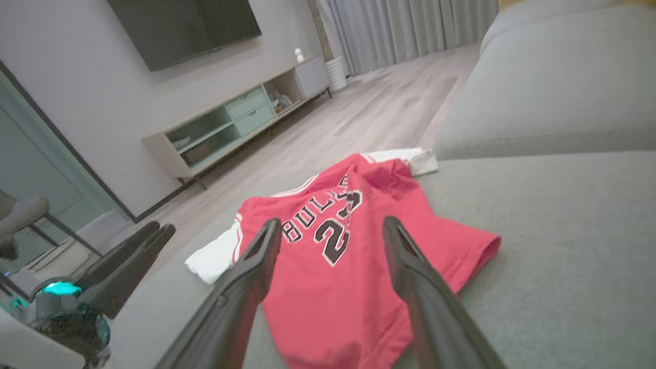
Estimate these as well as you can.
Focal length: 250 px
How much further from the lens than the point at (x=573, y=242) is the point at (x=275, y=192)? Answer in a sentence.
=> The additional distance from the camera to the point at (x=275, y=192), beyond the point at (x=573, y=242), is 335 mm.
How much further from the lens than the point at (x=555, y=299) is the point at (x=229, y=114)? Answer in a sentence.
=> The additional distance from the camera to the point at (x=229, y=114), beyond the point at (x=555, y=299), is 1861 mm.
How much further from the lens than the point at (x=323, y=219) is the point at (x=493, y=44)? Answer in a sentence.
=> The additional distance from the camera to the point at (x=493, y=44), beyond the point at (x=323, y=219), is 692 mm.
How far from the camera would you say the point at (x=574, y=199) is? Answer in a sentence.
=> The picture puts the point at (x=574, y=199) at a depth of 251 mm.
